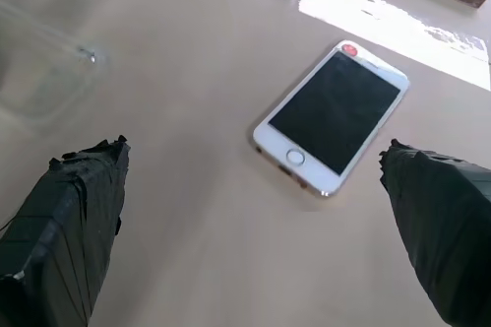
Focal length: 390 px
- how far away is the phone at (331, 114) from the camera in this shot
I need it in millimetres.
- Roughly 224 millimetres
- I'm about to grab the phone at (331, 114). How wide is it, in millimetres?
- Roughly 53 millimetres
